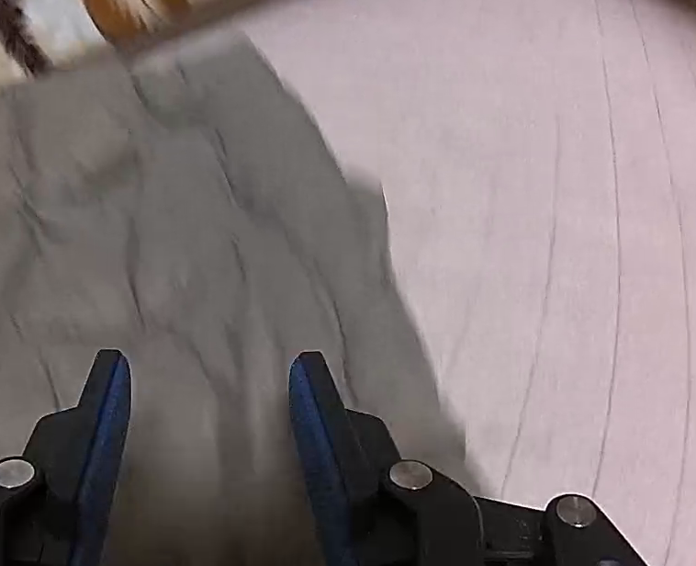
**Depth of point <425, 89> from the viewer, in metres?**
0.369 metres

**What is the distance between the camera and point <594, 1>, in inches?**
16.0 inches

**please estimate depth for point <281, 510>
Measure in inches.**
5.4 inches

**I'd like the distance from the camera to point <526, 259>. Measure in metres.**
0.265 metres

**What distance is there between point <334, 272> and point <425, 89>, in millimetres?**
237 millimetres

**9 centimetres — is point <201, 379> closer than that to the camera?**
Nope

